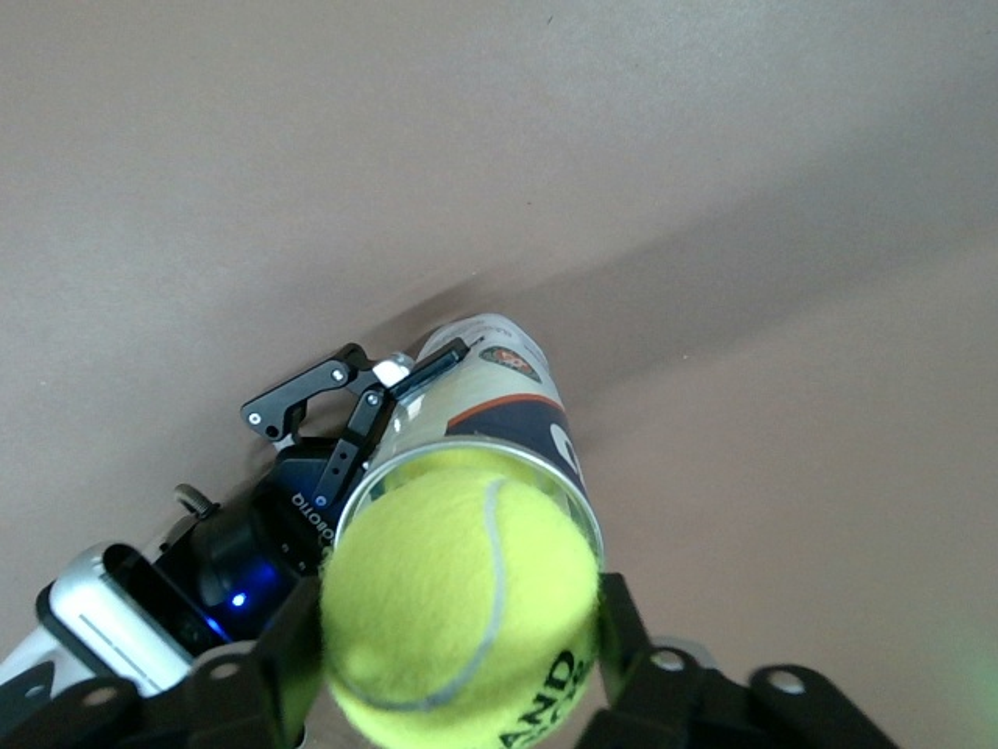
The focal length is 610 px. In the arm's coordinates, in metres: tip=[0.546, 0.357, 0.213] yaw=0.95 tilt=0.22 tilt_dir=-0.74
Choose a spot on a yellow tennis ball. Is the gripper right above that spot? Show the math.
Yellow tennis ball: at (462, 585)
Going straight down, the gripper lands at: (490, 357)
Offset right in the image ≈ 0.002 m
Offset up in the image ≈ 0.028 m (as if seen from straight overhead; perspective puts the point's pixel below the landing spot)
Image right, in the arm's axes = (cos(yaw), sin(yaw)) = (cos(0.95), sin(0.95)) = (0.582, 0.813)
Image up, in the arm's axes = (-sin(yaw), cos(yaw)) = (-0.813, 0.582)
Move = offset right × image right + offset up × image up = 0.002 × (0.582, 0.813) + 0.028 × (-0.813, 0.582) = (-0.022, 0.018) m
Target = tip + move = (0.546, 0.357) + (-0.022, 0.018) = (0.524, 0.375) m
Length of the move = √((-0.022)² + 0.018²) = 0.028 m
Lined up (within 0.02 m)? 0.028 ≥ 0.02, so no
